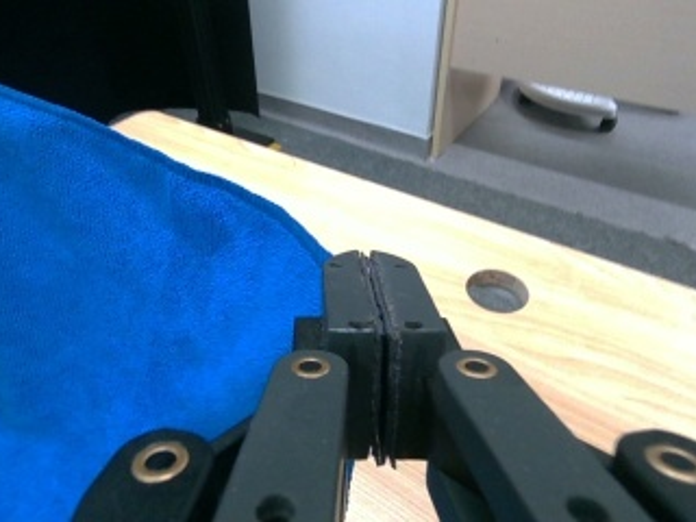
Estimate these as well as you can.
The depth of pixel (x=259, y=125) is 188 cm.
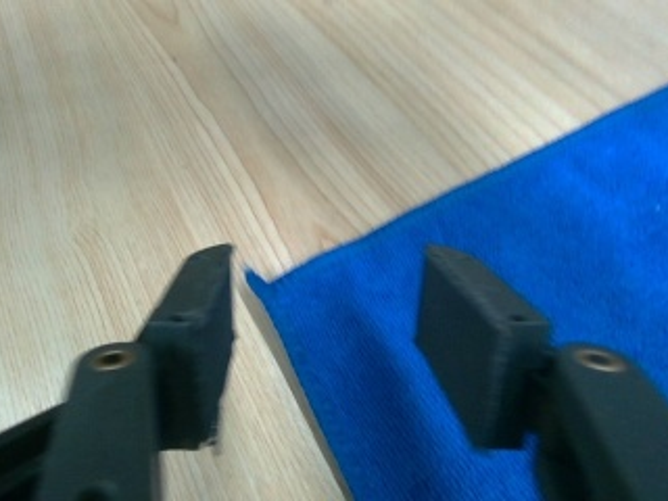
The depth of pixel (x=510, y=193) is 16 cm.
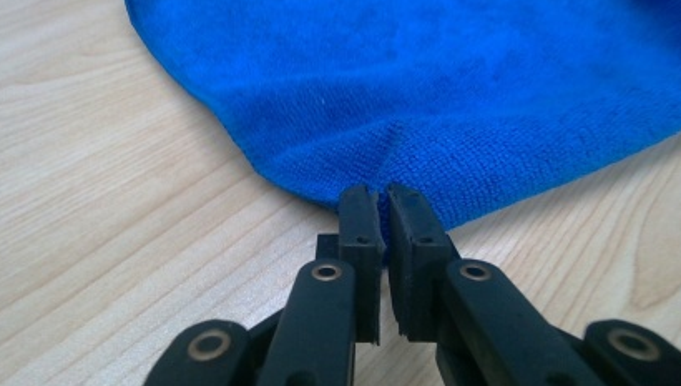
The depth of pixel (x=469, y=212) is 11 cm.
